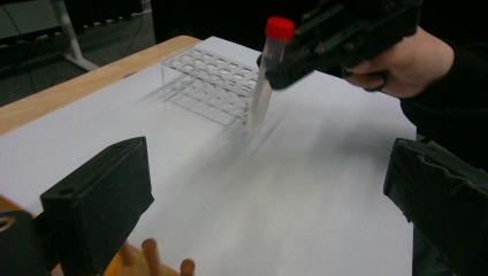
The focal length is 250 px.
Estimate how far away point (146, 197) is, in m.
0.086
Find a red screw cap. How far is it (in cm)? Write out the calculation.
Position in the image: (280, 25)
Opposite edges: (266, 25), (293, 31)
Apparent span = √((293 − 266)² + (31 − 25)²) = 28 px
Physical span ≈ 2.1 cm
Distance from the camera = focal length × physical span / apparent span = 250 × 2.1 / 28 = 18.8 cm
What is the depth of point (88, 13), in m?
1.995
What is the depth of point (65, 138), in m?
0.332
